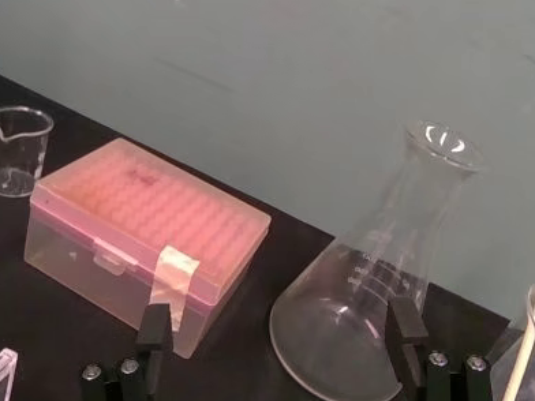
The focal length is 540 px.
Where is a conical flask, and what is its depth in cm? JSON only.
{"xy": [329, 317], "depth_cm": 28.3}
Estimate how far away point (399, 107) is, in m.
0.647
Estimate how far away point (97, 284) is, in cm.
29.1
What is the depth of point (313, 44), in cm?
65.7
